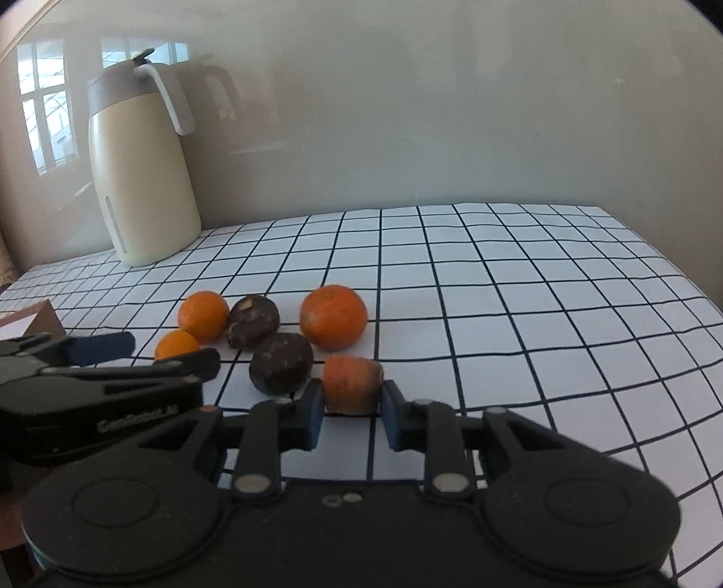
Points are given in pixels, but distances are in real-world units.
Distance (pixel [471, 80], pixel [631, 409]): 39 centimetres.
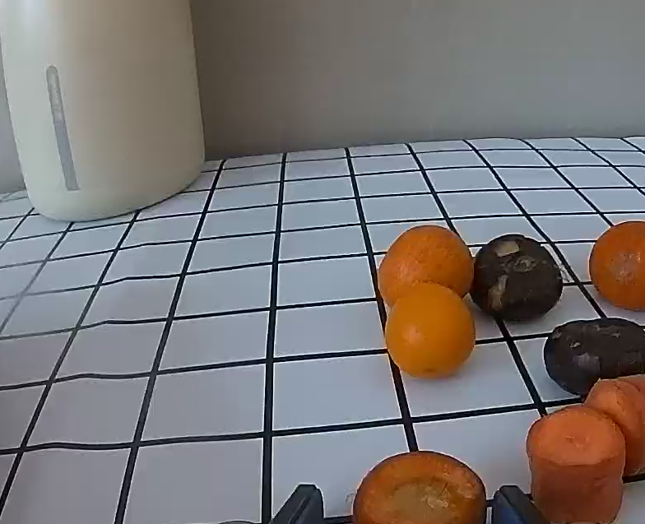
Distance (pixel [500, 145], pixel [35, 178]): 34 centimetres.
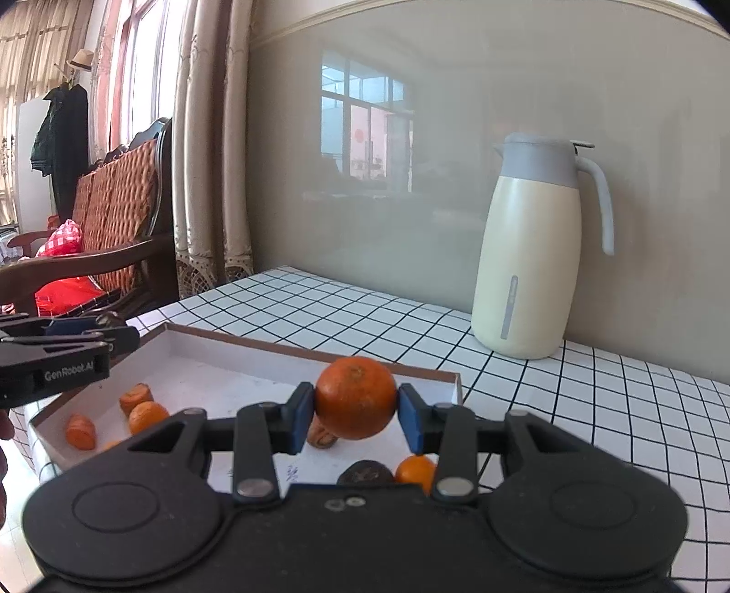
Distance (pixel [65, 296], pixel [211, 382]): 93 centimetres.
